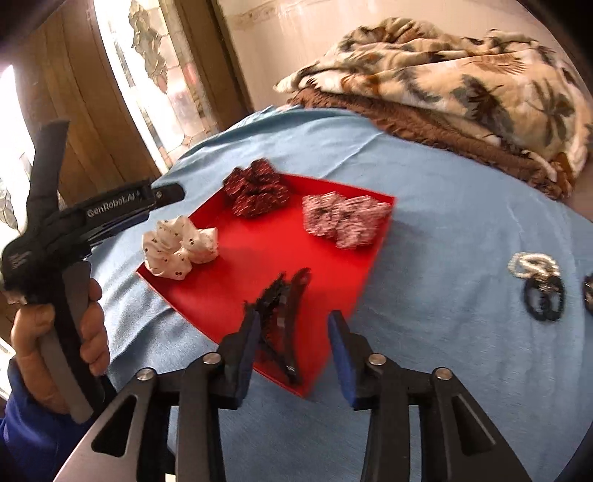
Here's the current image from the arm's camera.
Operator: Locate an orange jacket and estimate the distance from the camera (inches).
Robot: I don't see an orange jacket.
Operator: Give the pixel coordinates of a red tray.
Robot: (259, 256)
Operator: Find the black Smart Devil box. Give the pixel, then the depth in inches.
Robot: I can't spot any black Smart Devil box.
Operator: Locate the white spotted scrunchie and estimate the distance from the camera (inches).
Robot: (180, 247), 9.4 inches
